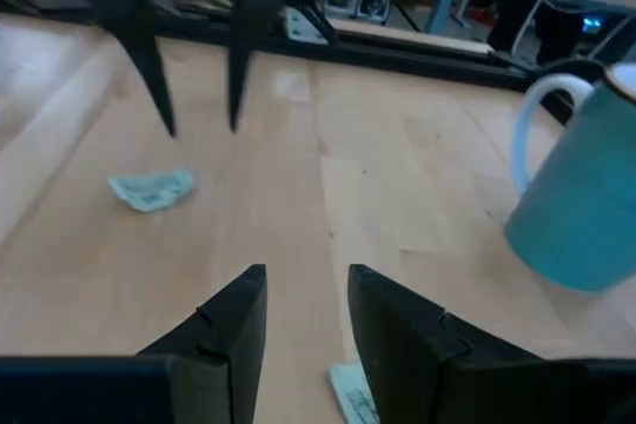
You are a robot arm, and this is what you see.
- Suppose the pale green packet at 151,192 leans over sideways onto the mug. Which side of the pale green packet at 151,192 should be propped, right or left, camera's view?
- Right
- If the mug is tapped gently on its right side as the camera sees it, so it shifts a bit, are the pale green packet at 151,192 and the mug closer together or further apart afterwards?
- Closer together
